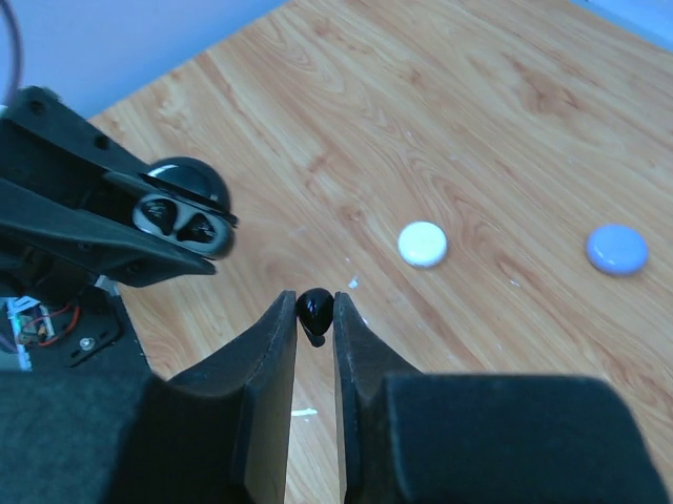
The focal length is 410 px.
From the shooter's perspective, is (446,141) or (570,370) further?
(446,141)

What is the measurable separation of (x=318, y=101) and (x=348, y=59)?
8.8cm

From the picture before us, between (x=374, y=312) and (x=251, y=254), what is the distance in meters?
0.157

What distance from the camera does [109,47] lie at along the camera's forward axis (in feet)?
1.994

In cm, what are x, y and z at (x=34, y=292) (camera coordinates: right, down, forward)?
(-31.4, 4.5, 42.5)

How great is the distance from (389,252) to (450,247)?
64 millimetres

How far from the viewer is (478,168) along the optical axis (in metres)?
0.466

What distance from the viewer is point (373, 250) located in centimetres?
44.4

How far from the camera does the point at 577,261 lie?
398 millimetres

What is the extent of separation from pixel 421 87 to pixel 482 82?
7.7 centimetres

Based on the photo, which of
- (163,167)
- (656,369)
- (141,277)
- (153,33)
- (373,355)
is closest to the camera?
(373,355)

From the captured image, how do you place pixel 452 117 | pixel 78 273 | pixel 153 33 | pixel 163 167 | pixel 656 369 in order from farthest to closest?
pixel 153 33 > pixel 452 117 > pixel 78 273 > pixel 656 369 > pixel 163 167

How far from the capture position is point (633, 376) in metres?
0.346

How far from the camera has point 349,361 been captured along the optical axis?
8.5cm

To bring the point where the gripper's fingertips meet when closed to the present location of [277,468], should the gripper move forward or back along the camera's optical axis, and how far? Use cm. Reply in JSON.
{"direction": "back", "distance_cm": 6.0}

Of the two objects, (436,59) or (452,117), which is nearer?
(452,117)

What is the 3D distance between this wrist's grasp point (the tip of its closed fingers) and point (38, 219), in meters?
0.149

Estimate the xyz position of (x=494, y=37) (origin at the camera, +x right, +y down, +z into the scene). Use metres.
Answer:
(0.221, -0.291, 0.556)

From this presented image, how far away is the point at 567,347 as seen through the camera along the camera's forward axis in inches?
14.41

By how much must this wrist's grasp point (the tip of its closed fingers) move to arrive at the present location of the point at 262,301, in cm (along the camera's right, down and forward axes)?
(-7.0, 3.7, 29.1)

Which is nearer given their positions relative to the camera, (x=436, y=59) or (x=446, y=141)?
(x=446, y=141)

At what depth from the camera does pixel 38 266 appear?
15.39 inches

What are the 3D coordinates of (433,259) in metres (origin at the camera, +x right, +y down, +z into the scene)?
(0.100, 0.011, 0.407)

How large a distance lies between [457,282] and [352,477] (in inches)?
14.47

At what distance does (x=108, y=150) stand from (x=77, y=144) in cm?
1.5

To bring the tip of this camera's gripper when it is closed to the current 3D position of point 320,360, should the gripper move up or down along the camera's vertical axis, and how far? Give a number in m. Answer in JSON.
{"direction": "down", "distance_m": 0.090}

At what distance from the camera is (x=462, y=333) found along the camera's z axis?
1.273 feet
